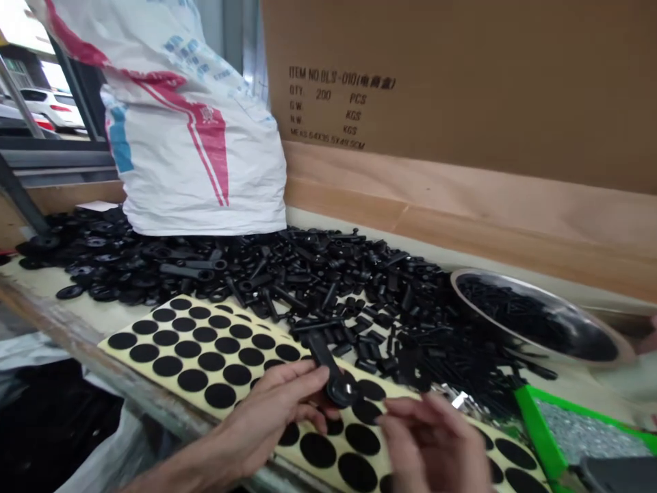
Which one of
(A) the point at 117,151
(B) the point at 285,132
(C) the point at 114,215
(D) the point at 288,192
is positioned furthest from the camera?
(D) the point at 288,192

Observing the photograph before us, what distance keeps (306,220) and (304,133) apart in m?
0.31

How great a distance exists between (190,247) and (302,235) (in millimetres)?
282

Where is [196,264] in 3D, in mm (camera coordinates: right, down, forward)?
(-262, 45, 388)

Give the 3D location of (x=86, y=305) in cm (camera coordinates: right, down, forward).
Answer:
(-41.1, 13.3, 30.6)

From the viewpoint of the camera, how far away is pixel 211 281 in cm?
40.3

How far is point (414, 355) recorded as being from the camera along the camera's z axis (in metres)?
0.38

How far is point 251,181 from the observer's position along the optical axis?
44.9cm

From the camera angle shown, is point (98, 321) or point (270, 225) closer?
point (98, 321)

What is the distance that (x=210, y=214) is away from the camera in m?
0.42

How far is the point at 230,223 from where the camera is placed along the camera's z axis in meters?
0.45

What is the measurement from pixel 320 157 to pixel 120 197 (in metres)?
0.53

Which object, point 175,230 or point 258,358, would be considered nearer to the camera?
point 258,358

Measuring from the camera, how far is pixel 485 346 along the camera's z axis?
0.44 metres

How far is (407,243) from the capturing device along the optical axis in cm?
64.4

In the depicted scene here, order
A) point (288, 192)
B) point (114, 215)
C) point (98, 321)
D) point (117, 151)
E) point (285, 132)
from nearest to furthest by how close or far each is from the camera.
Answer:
1. point (98, 321)
2. point (117, 151)
3. point (114, 215)
4. point (285, 132)
5. point (288, 192)

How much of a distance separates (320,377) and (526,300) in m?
0.59

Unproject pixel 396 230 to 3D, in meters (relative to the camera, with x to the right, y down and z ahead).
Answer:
(0.182, -0.060, 0.626)

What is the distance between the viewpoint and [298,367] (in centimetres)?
24.3

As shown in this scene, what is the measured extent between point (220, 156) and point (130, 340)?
1.443 feet

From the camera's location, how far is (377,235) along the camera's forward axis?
0.65 m

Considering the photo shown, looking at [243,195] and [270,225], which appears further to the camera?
[270,225]

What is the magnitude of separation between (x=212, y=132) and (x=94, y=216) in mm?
387
